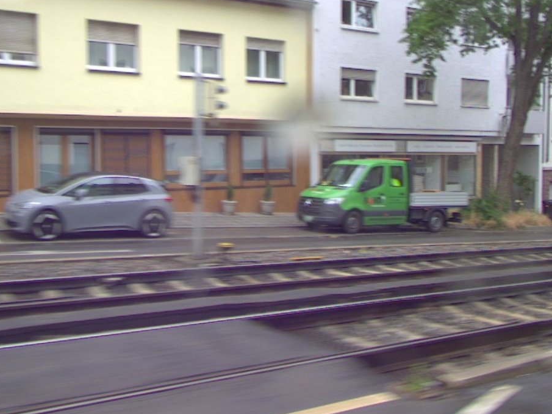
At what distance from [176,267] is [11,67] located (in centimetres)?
1088

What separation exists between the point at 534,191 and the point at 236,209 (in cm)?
1909

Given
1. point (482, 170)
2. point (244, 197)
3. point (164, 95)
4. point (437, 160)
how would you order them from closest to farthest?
1. point (164, 95)
2. point (244, 197)
3. point (437, 160)
4. point (482, 170)

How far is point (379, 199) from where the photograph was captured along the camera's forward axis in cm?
1959

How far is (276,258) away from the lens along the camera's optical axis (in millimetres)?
10643

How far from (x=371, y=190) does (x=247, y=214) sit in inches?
159

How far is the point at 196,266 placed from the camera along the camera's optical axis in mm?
9453

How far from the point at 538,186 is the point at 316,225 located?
62.8 ft

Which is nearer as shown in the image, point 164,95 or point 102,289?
point 102,289

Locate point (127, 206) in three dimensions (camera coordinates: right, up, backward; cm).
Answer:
(-370, 2, -1450)

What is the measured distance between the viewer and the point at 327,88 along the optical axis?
23.9 metres

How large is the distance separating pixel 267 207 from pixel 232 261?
1231cm

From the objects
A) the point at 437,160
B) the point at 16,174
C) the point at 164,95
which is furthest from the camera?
the point at 437,160

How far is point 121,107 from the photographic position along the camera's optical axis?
19.0 meters

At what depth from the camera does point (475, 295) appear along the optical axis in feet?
30.0

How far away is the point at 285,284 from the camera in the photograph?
340 inches

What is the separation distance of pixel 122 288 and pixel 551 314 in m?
5.29

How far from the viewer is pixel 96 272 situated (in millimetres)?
8423

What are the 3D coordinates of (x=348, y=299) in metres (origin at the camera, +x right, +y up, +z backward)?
(0.84, -1.05, -7.42)

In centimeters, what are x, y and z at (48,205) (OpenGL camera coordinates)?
(-533, 3, -1346)

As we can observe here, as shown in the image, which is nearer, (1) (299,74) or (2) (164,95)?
(2) (164,95)

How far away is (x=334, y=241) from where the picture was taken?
13.4 meters

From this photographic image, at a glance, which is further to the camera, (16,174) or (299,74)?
(299,74)
